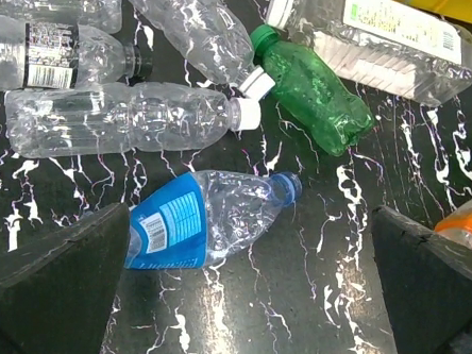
sideways offset of the blue-labelled bottle near (190,224) from fingertips ... 48 millimetres to the left
the blue-labelled bottle near (190,224) forward separation from the fingertips along the tool axis ... 88 millimetres
